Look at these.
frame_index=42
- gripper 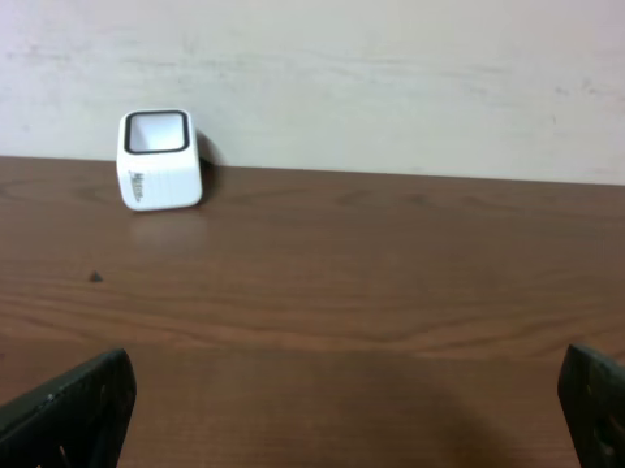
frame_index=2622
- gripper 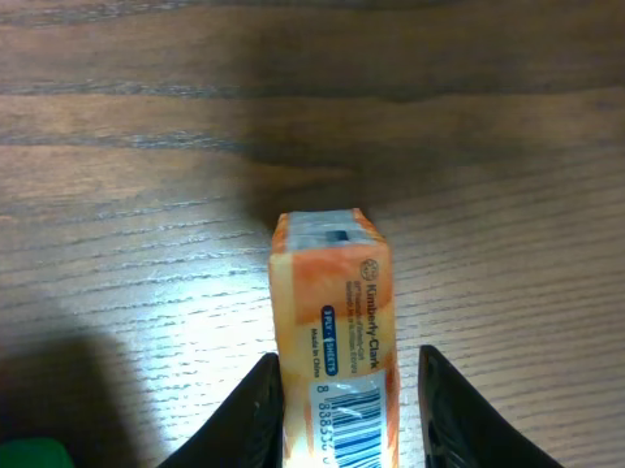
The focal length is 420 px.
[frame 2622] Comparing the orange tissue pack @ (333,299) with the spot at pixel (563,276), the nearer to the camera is the orange tissue pack @ (333,299).
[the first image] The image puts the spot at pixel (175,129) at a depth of 517 millimetres.
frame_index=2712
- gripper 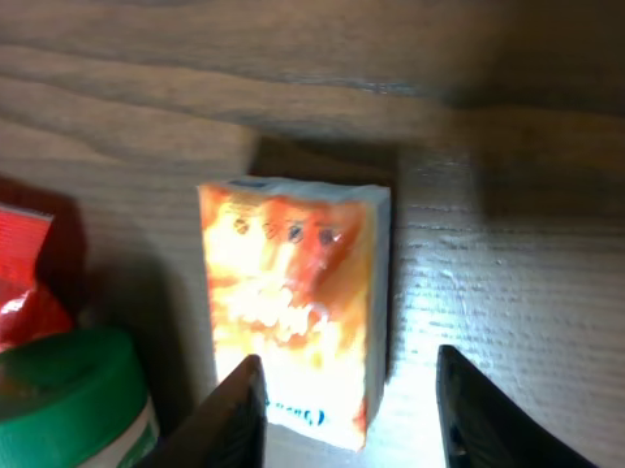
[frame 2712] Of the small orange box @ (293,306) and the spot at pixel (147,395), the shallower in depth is the small orange box @ (293,306).
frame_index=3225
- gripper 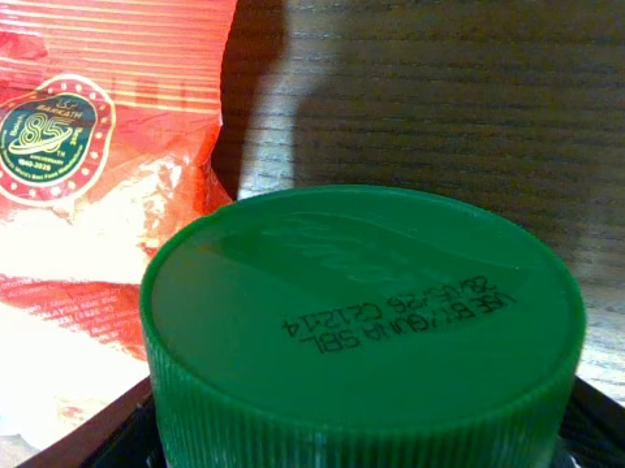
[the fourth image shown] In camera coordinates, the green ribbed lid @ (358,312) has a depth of 62 millimetres.
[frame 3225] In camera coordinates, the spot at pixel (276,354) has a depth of 56 millimetres.
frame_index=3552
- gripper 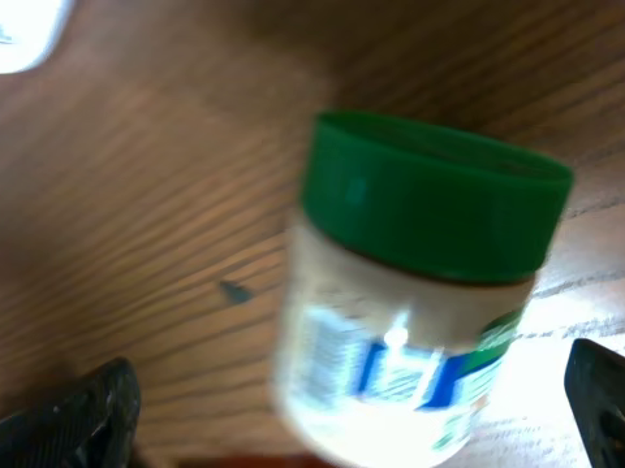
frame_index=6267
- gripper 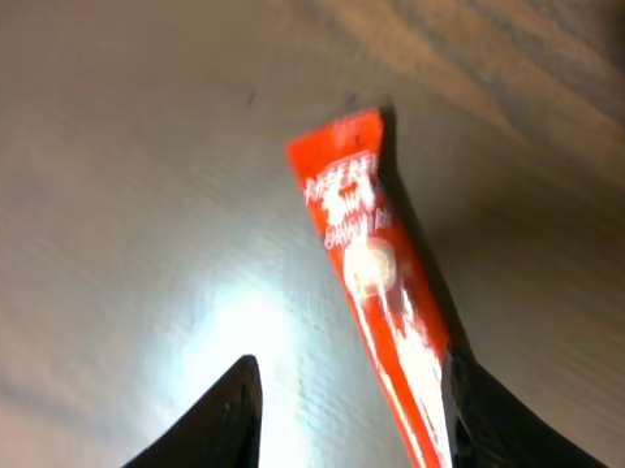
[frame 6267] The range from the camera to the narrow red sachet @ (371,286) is 138 millimetres.
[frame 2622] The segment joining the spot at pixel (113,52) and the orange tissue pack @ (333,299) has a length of 95 millimetres.
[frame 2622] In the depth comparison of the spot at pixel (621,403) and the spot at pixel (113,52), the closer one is the spot at pixel (113,52).
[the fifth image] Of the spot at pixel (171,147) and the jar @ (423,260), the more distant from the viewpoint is the spot at pixel (171,147).
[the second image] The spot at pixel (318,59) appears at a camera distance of 122 millimetres.
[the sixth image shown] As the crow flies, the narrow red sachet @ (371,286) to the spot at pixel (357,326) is 24 millimetres.
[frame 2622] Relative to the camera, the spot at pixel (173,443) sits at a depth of 146 millimetres.
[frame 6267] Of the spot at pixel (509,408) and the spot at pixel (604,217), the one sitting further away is the spot at pixel (604,217).
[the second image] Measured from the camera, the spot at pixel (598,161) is 131 millimetres away.
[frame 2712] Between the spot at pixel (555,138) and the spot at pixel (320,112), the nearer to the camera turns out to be the spot at pixel (555,138).
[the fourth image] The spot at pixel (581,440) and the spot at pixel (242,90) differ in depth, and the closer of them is the spot at pixel (581,440).
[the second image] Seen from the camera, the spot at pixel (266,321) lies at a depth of 139 millimetres.
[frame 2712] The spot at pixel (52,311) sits 188 millimetres from the camera.
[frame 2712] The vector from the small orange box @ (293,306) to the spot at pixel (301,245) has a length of 18 millimetres.
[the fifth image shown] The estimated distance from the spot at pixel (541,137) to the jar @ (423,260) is 73 millimetres.
